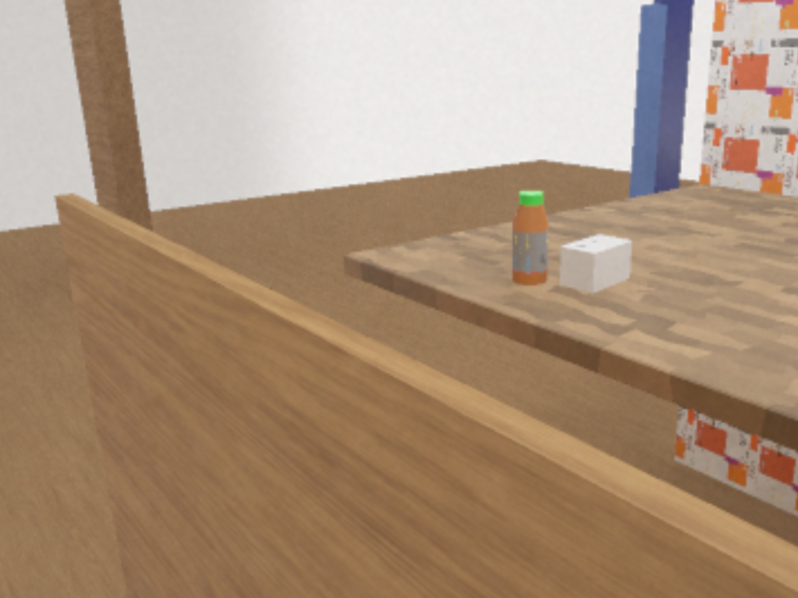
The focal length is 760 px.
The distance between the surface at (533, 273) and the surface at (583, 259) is 6.6 cm.
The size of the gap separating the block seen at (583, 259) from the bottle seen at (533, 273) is 2.0 cm.
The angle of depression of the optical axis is 18 deg.
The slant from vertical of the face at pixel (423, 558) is 0 deg.
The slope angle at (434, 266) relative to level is 0 deg.
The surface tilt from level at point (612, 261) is 89 deg.
